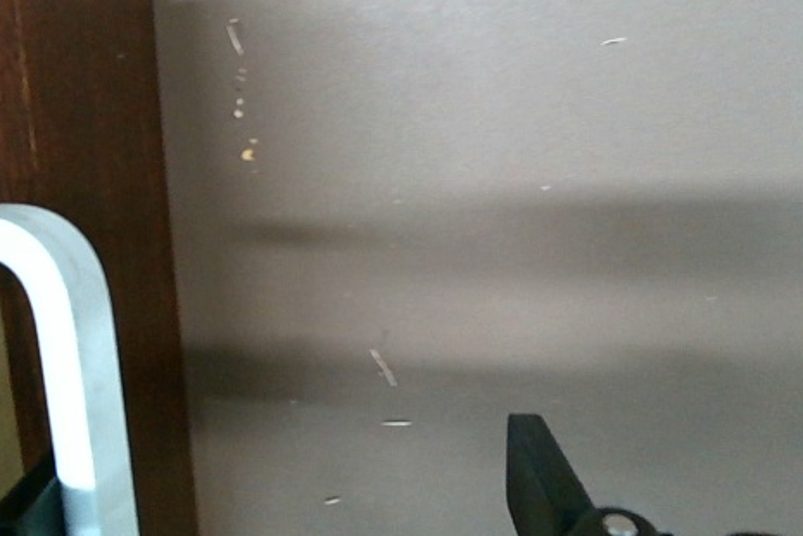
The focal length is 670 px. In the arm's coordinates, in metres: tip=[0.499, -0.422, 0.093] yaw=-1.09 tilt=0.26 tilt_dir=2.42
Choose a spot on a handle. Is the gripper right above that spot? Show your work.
Handle: pixel (73, 362)
Spot straight below the gripper: (388, 291)
Error right in the image ≈ -0.027 m
Error up in the image ≈ 0.039 m, after correcting for the viewing angle (in raw pixels, the point is below the landing spot)
Image right, in the arm's axes = (cos(yaw), sin(yaw)) = (cos(-1.09), sin(-1.09)) = (0.462, -0.887)
Image up, in the arm's axes = (-sin(yaw), cos(yaw)) = (0.887, 0.462)
Move = error right × image right + error up × image up = -0.027 × (0.462, -0.887) + 0.039 × (0.887, 0.462) = (0.022, 0.042) m
New position = tip + move = (0.499, -0.422) + (0.022, 0.042) = (0.521, -0.380) m
Distance to move = √(0.022² + 0.042²) = 0.047 m
Lined up (within 0.02 m)? 0.047 ≥ 0.02, so no
